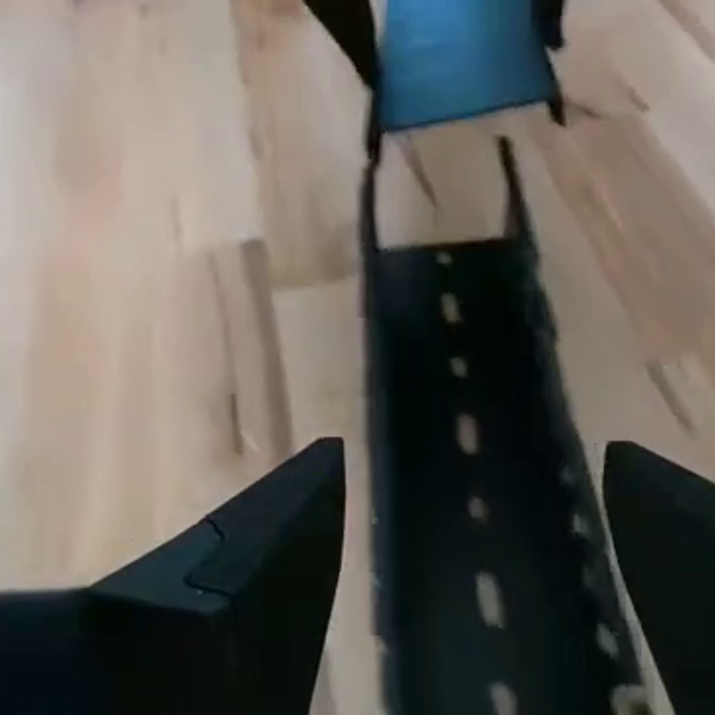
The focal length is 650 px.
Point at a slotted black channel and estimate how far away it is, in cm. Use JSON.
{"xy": [501, 624], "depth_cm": 16.8}
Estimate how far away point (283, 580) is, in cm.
7.1
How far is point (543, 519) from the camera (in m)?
0.184
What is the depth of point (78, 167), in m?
0.287
